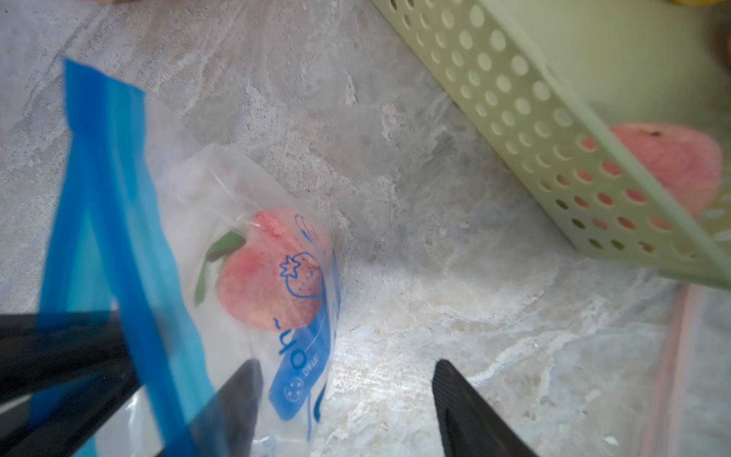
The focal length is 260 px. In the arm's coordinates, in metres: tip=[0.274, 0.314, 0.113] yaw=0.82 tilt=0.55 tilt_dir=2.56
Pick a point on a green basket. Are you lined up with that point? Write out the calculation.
Green basket: at (615, 213)
Where the gripper would land: (364, 310)
Offset right in the picture ≈ 0.128 m
Offset up in the picture ≈ 0.062 m
Picture right, in the arm's axes = (cos(yaw), sin(yaw)) = (cos(0.82), sin(0.82)) = (0.682, 0.731)
Picture up, in the arm's axes = (-sin(yaw), cos(yaw)) = (-0.731, 0.682)
Move = offset right · picture right + offset up · picture up = 0.128 · (0.682, 0.731) + 0.062 · (-0.731, 0.682) = (0.042, 0.136) m
Goal = tip + move = (0.274, 0.314) + (0.042, 0.136) = (0.316, 0.450) m
Length of the move = √(0.042² + 0.136²) = 0.142 m
Lined up (within 0.02 m)? 0.142 ≥ 0.02, so no
